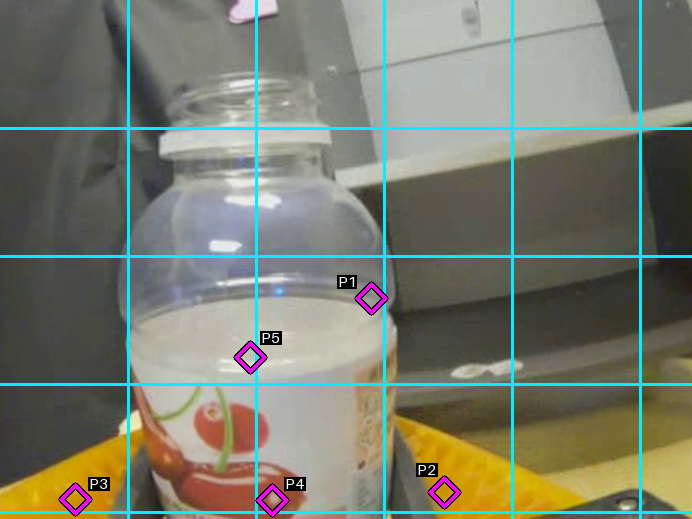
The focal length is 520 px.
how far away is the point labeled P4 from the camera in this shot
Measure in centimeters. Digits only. 11.2
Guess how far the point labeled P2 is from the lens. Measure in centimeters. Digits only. 11.5
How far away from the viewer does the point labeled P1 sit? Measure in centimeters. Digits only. 11.3
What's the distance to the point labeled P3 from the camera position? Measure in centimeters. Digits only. 10.3
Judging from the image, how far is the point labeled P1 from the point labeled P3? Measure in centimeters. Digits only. 9.4
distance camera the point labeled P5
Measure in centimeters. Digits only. 10.2
